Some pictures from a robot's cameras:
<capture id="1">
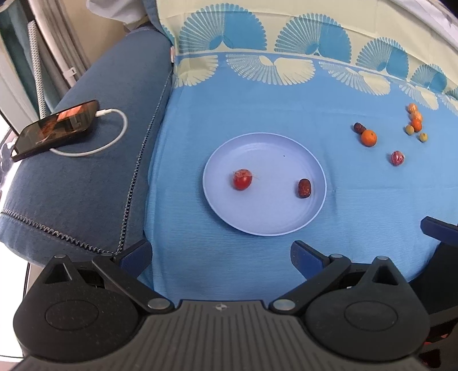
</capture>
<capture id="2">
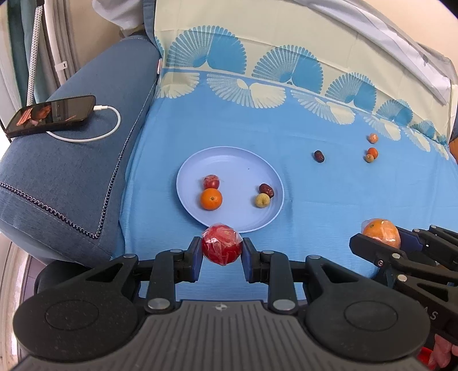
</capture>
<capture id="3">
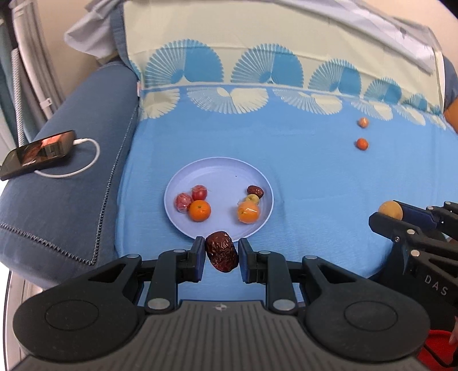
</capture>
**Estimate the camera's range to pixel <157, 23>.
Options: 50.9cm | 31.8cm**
50.9cm

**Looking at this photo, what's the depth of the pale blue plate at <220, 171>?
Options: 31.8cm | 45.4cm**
45.4cm

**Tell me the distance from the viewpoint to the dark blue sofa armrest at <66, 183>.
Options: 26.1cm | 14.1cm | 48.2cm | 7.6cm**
26.1cm

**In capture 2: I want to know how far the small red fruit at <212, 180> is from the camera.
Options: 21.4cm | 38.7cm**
38.7cm

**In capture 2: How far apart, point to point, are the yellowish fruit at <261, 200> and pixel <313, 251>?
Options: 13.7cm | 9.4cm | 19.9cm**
13.7cm

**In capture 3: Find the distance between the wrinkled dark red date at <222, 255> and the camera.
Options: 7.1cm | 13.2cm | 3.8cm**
13.2cm

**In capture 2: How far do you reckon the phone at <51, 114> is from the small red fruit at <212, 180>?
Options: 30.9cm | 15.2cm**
30.9cm

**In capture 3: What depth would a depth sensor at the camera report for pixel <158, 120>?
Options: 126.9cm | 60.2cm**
60.2cm

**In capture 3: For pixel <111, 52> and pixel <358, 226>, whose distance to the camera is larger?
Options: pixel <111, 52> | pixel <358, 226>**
pixel <111, 52>

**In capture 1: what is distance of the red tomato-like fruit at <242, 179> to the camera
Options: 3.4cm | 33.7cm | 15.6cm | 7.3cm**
33.7cm

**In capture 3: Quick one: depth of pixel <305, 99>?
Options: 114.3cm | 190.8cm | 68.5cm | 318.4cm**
68.5cm

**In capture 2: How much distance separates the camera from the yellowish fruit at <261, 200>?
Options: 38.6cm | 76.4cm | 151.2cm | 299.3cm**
38.6cm

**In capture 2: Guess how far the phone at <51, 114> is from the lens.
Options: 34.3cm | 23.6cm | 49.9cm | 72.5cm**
23.6cm

